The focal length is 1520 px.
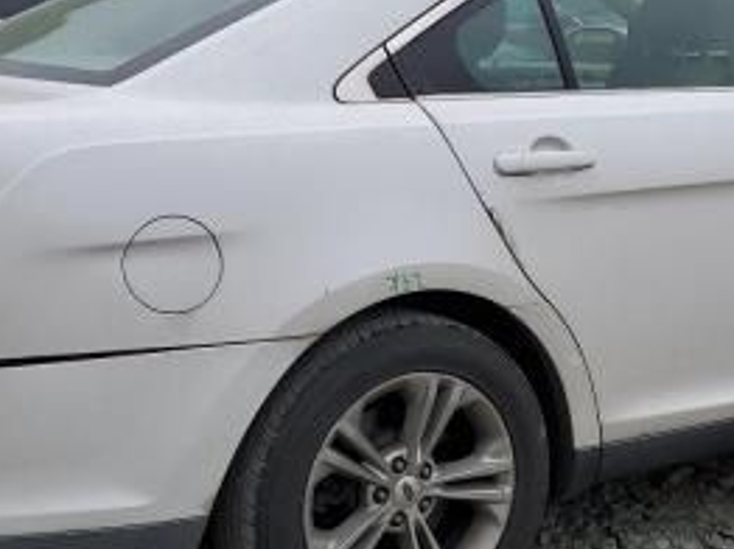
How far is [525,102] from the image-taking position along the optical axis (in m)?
3.35

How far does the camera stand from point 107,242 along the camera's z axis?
277 centimetres

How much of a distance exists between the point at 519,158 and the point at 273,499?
2.96 ft

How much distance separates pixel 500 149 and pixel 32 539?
49.2 inches

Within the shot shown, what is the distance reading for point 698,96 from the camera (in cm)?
362

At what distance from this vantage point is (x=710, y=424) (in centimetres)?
361

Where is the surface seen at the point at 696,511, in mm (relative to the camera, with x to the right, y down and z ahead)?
(896, 644, 4112)

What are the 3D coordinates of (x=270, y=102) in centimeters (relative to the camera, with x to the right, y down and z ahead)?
(-19, -35, 305)

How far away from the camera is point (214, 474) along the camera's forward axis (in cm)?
290

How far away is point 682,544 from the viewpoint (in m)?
3.90

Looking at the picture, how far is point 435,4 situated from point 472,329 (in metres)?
0.72

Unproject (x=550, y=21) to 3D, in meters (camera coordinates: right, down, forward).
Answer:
(0.42, -0.59, 3.49)

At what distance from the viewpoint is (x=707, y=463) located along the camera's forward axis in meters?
4.42

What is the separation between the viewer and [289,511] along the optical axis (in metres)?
2.98

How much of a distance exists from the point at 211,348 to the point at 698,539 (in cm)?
167

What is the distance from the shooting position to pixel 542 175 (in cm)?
328
